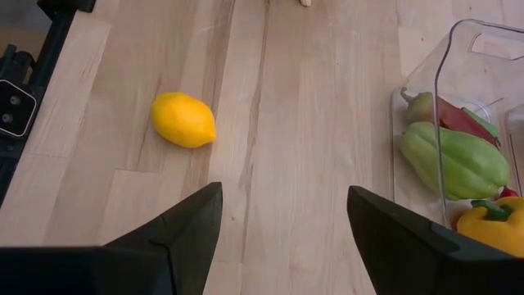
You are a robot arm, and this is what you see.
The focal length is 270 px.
Q1. Distance, please: fingertips to the lemon.
A1. Approx. 17.2cm

